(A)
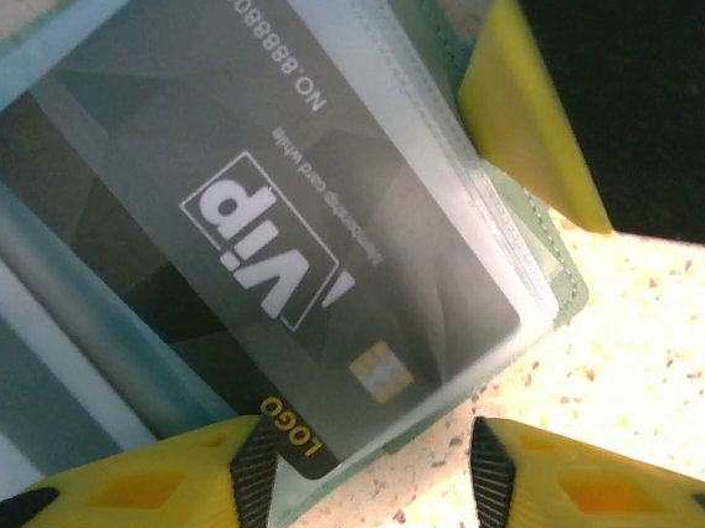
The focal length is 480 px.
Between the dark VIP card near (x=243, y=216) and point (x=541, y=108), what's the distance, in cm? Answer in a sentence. Taking depth into account, the dark VIP card near (x=243, y=216) and point (x=541, y=108) are 5 centimeters apart.
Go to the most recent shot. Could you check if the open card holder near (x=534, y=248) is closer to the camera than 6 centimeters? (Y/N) N
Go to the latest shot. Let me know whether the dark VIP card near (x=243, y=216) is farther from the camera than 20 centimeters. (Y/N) N
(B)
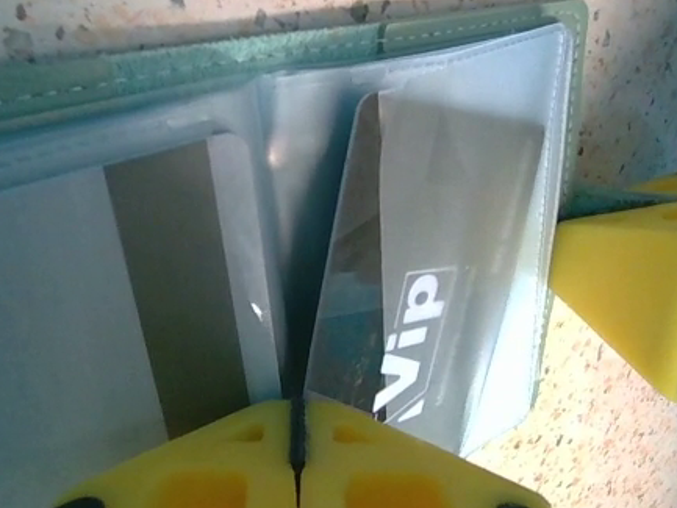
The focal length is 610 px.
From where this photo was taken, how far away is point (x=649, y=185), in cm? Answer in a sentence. Point (x=649, y=185) lies at roughly 16 centimeters from the camera.
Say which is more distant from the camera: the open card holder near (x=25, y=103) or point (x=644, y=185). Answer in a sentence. Given the open card holder near (x=25, y=103) and point (x=644, y=185), the farther one from the lens is point (x=644, y=185).
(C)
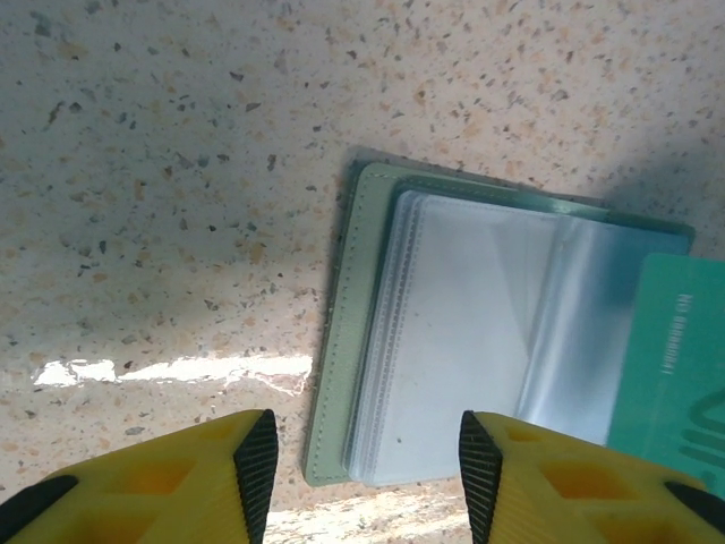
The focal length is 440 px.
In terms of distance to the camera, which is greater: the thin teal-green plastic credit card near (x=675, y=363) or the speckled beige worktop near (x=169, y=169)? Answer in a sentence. Looking at the thin teal-green plastic credit card near (x=675, y=363) and the speckled beige worktop near (x=169, y=169), the one further back is the thin teal-green plastic credit card.
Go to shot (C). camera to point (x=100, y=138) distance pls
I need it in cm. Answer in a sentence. The picture puts point (x=100, y=138) at a depth of 10 centimeters.
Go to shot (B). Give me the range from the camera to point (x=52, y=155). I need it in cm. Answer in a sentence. The estimated depth of point (x=52, y=155) from the camera is 7 centimeters.
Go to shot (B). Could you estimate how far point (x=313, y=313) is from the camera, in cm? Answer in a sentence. Seen from the camera, point (x=313, y=313) lies at a depth of 10 centimeters.
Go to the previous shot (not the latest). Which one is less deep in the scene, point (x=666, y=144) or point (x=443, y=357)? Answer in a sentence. Comparing how far point (x=666, y=144) and point (x=443, y=357) are from the camera, the nearer is point (x=443, y=357).
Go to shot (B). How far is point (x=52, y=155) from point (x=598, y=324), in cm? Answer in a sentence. The 3D distance between point (x=52, y=155) and point (x=598, y=324) comes to 11 centimeters.
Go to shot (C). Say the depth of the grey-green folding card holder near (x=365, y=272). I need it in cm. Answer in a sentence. Looking through the camera, the grey-green folding card holder near (x=365, y=272) is about 13 centimeters away.
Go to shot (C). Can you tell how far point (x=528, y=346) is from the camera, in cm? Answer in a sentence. As far as I can tell, point (x=528, y=346) is 16 centimeters from the camera.
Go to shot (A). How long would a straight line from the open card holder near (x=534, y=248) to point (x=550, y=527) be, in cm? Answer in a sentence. The real-world distance between the open card holder near (x=534, y=248) and point (x=550, y=527) is approximately 6 centimeters.
